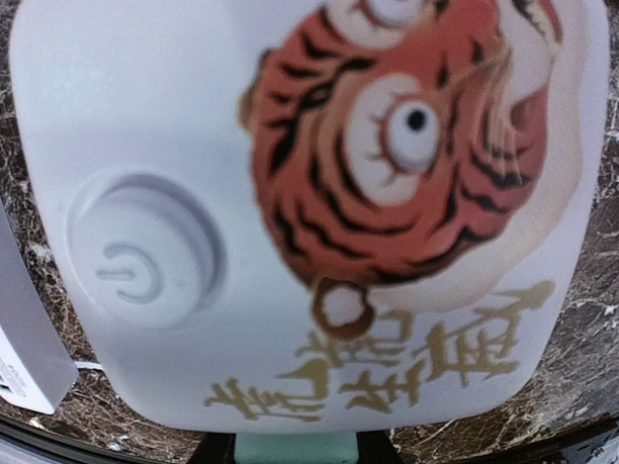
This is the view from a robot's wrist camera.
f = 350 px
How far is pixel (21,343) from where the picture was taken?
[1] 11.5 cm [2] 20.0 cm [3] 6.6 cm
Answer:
1
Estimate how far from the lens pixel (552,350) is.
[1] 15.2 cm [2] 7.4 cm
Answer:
1
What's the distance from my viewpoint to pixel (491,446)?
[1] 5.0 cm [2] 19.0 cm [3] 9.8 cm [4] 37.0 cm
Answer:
2
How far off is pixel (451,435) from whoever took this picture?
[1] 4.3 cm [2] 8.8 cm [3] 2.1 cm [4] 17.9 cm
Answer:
4
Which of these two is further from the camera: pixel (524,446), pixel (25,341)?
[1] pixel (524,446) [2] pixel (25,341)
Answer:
1
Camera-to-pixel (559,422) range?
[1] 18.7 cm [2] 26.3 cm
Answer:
1
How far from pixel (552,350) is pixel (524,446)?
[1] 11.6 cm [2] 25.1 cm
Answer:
1
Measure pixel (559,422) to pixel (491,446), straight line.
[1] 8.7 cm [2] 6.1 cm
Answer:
2
